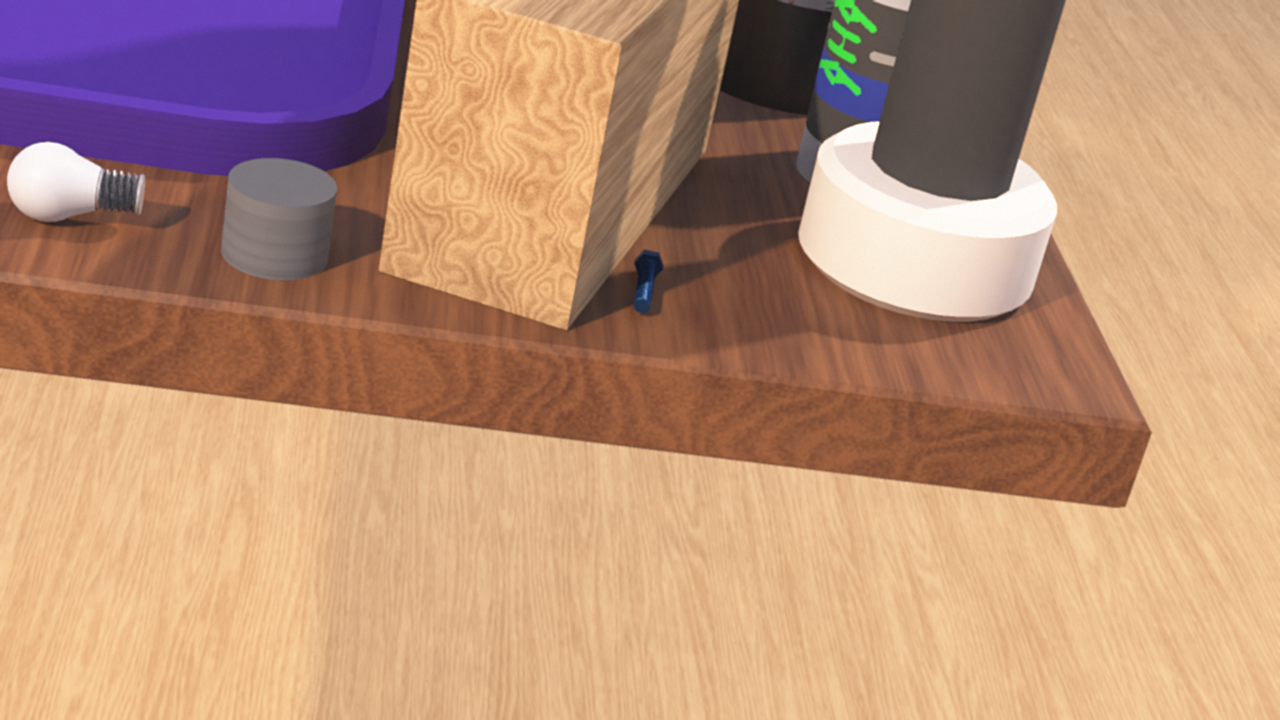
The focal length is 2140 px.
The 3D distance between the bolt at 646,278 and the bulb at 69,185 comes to 6.5 in.
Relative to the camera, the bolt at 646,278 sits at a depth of 24.5 in.
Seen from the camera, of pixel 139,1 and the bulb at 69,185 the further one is pixel 139,1.
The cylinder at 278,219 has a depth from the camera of 23.0 in.
